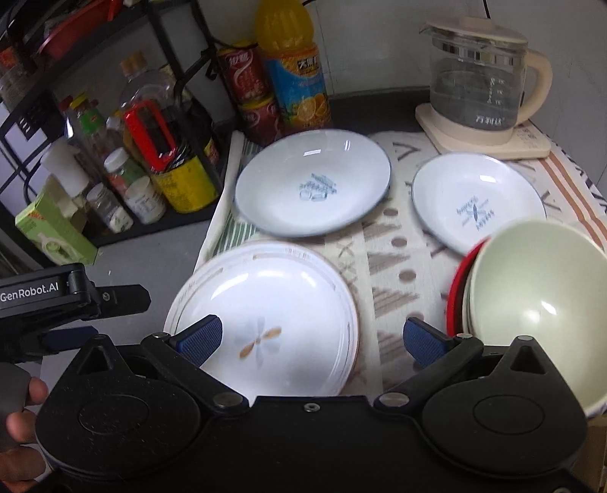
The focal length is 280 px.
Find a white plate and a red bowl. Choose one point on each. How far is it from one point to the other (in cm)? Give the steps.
White plate: at (315, 182), depth ≈ 38.3 cm
Red bowl: at (456, 291), depth ≈ 17.7 cm
Difference in the image plane ≈ 15.6 cm
Depth difference = 38.3 − 17.7 = 20.6 cm
Total distance = √(difference in the image plane² + depth difference²) = √(15.6² + 20.6²) = 25.8 cm
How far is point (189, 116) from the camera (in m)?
0.31
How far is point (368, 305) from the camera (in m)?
0.27
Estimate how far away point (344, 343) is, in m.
0.23
